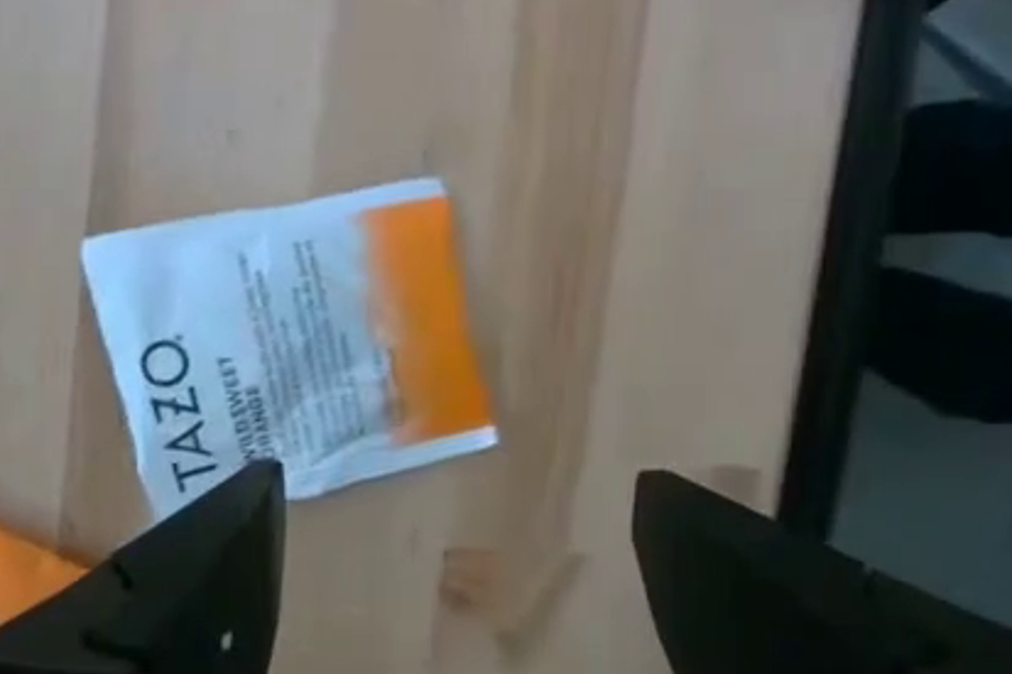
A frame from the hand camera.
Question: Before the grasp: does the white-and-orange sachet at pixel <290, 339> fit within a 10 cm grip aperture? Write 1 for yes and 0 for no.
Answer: 1

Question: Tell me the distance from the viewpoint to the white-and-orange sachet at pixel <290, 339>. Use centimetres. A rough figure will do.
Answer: 19 cm

